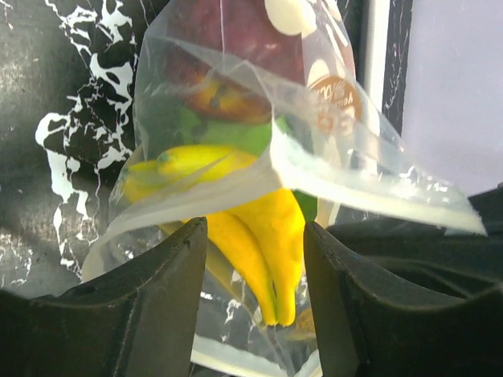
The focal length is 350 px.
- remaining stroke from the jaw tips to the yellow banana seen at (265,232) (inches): 1.6
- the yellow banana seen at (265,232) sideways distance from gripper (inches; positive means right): 0.3
